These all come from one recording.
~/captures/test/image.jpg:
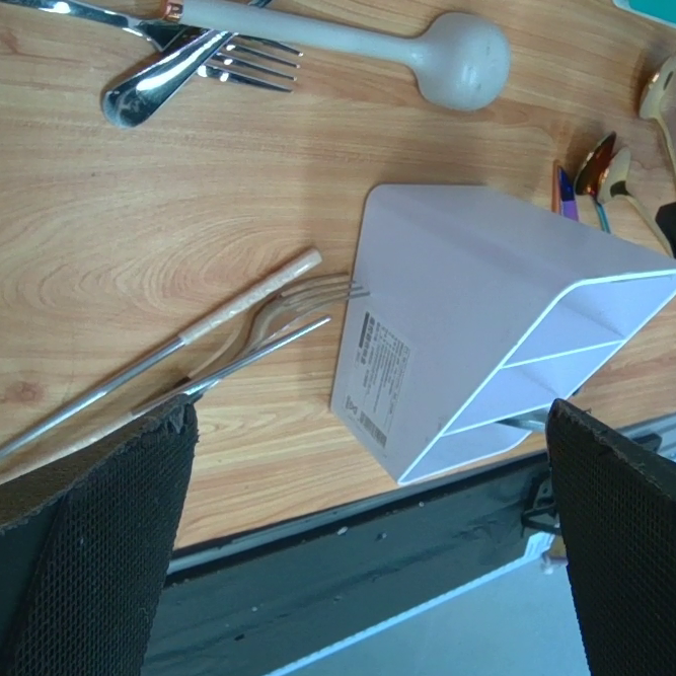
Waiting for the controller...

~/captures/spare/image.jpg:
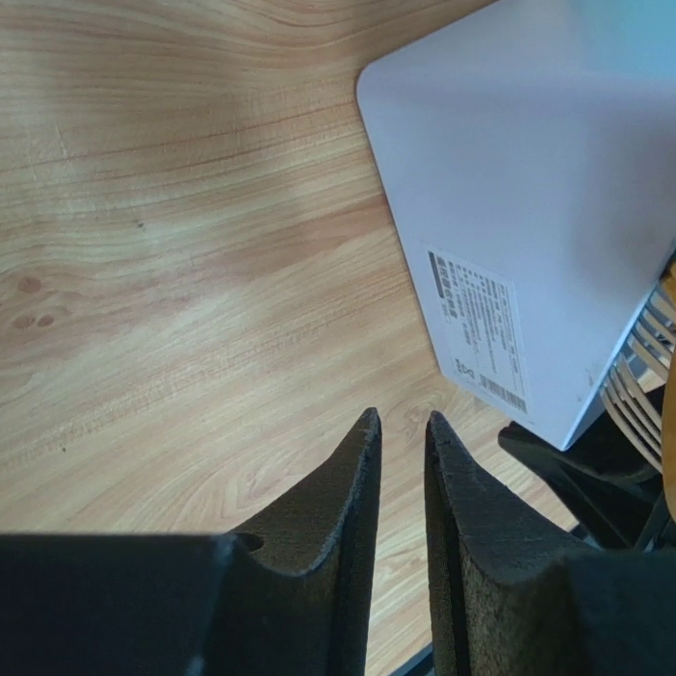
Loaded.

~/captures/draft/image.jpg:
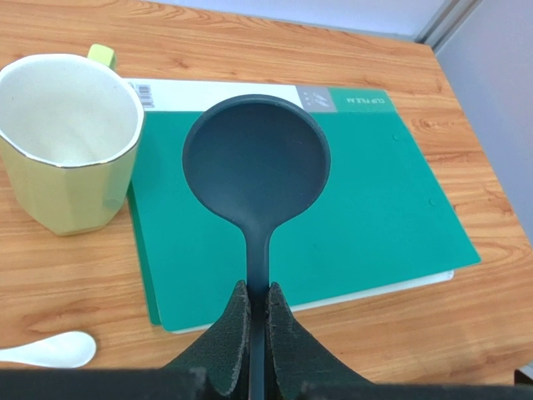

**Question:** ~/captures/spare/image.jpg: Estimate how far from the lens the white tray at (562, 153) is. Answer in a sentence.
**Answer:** The white tray at (562, 153) is at a depth of 0.155 metres.

